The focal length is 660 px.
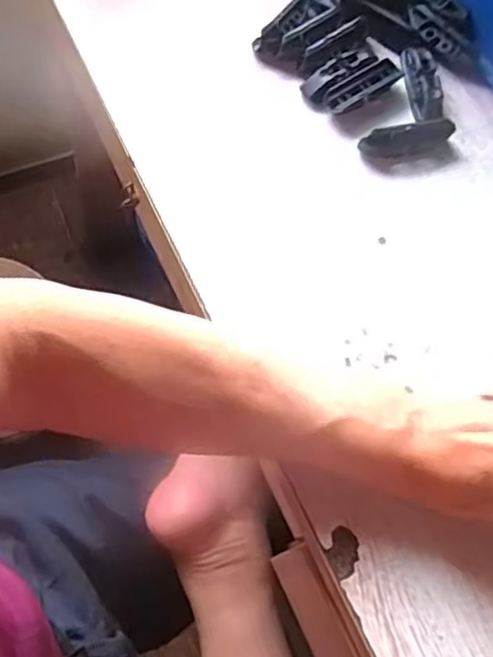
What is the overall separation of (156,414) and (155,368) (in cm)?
2.8

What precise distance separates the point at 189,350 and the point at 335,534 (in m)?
0.144

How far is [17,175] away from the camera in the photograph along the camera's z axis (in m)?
1.305

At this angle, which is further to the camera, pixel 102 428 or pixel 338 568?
pixel 338 568

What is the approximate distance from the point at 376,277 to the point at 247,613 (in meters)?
0.295

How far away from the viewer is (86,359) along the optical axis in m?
0.333

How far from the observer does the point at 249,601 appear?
566mm

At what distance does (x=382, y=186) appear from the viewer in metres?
0.502

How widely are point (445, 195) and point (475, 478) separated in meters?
0.221

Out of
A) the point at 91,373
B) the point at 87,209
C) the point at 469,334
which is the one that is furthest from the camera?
the point at 87,209

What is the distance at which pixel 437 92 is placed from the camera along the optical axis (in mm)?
526

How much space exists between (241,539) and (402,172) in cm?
31.7

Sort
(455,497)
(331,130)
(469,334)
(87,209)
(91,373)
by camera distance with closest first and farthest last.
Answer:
1. (91,373)
2. (455,497)
3. (469,334)
4. (331,130)
5. (87,209)

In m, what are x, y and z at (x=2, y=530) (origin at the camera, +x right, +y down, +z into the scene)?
(-0.186, 0.151, 0.490)

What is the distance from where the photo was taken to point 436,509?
39.3 cm

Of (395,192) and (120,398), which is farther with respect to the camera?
(395,192)

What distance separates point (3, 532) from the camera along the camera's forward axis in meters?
0.491

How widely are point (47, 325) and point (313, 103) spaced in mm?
305

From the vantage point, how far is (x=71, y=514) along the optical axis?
538 mm

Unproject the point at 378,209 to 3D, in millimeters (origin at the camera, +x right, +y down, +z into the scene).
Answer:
(94, -90, 496)

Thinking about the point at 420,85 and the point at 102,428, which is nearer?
the point at 102,428

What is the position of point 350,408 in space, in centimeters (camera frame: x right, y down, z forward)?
(5.4, 4.2, 38.1)

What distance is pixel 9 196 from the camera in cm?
132.8
